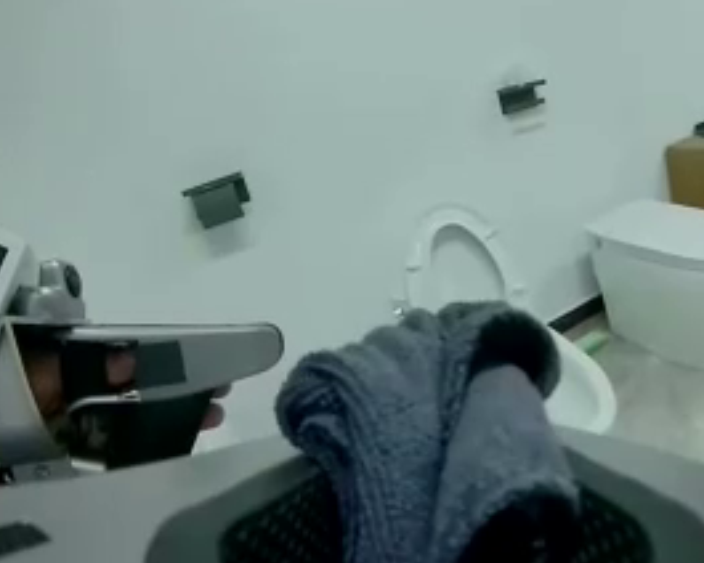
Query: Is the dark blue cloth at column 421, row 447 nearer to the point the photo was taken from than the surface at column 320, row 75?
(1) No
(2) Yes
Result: 2
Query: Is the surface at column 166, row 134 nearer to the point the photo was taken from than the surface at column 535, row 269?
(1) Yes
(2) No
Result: 1
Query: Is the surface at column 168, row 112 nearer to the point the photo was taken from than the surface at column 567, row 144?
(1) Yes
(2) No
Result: 1
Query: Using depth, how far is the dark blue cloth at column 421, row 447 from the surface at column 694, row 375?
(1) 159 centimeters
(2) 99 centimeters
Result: 1
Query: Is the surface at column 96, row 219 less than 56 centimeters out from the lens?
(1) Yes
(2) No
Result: 2
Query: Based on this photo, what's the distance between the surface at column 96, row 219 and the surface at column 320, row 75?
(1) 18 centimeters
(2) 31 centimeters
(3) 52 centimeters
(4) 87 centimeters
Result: 4
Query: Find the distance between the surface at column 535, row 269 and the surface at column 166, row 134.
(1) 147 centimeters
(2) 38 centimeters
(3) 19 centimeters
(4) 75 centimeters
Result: 1
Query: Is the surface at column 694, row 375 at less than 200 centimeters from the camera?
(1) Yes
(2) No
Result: 1
